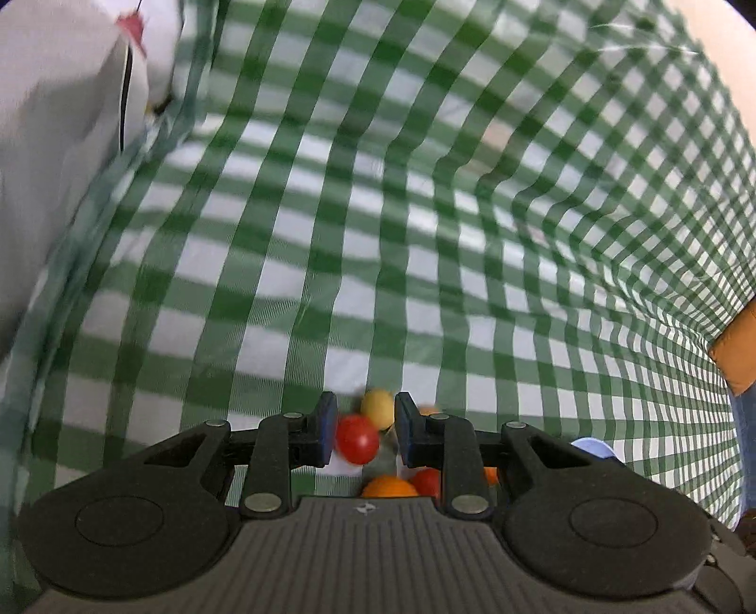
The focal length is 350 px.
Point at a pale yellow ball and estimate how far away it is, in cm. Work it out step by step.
Pixel: (378, 405)
Opposite edges: (377, 388), (377, 430)
Size in pixels = 430 - 388 = 42 px
Physical size ≈ 2.8 cm
Distance from the camera = focal length · physical size / size in pixels = 350 · 2.8 / 42 = 23.3 cm
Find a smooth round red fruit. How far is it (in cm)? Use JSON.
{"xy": [358, 439], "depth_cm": 20.7}
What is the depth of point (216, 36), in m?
0.234
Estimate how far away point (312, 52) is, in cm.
26.8
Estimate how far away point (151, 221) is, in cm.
22.8
